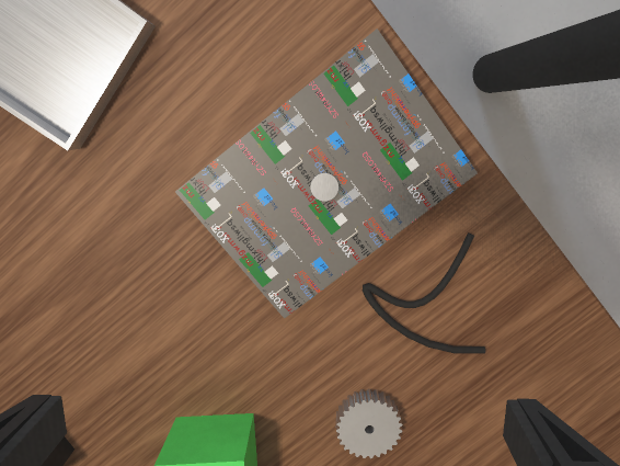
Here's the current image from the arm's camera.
Give me the range from the camera to the coin near <324, 186>.

0.387 meters.

What is the distance between the camera and the book near <345, 140>?

0.382 meters.

What's the z-distance of the tray near <41, 40> from the camera?

0.381 meters.

What's the depth of the gear near <368, 423> in this frame?

0.425 meters.

